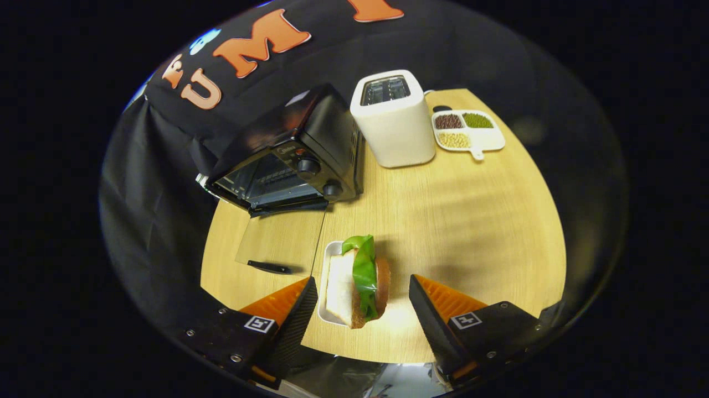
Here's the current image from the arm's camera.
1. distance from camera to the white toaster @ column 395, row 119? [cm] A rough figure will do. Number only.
25
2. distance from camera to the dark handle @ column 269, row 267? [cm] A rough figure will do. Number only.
31
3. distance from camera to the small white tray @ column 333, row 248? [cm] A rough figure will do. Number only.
29
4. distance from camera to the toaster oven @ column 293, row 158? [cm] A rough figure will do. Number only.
24
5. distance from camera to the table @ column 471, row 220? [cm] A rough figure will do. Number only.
27
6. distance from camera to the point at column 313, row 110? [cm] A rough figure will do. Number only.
25
